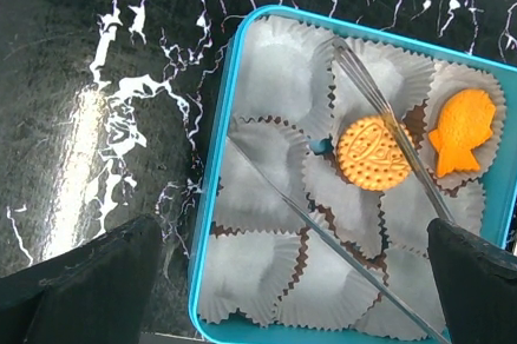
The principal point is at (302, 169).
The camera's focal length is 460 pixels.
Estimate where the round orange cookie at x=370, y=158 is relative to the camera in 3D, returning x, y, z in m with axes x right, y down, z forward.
(0.041, -0.007, 0.285)
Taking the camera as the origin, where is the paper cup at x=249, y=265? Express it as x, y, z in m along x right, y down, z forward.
(-0.032, 0.058, 0.276)
